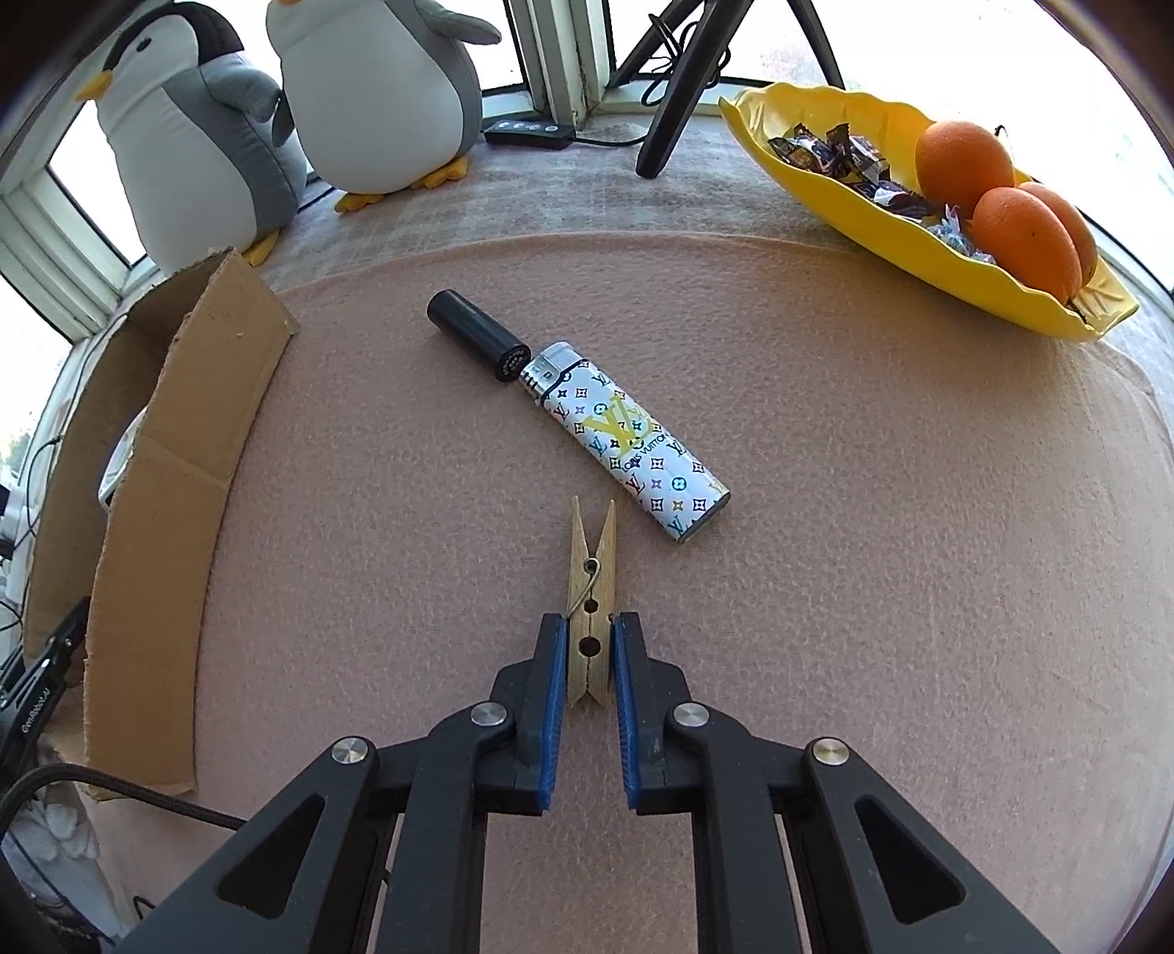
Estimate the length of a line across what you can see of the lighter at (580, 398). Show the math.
Physical span ≈ 2.3 cm
Edge pixels: (559, 422), (604, 372)
Apparent span = √((604 − 559)² + (422 − 372)²) = 67 px
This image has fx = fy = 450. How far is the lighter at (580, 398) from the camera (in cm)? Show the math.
Distance = focal length × physical span / apparent span = 450 × 2.3 / 67 = 15.4 cm
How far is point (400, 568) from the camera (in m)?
0.14
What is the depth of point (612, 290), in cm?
17.5
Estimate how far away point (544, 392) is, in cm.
14.9
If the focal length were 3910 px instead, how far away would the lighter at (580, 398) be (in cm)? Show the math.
Distance = focal length × physical span / apparent span = 3910 × 2.3 / 67 = 134.2 cm
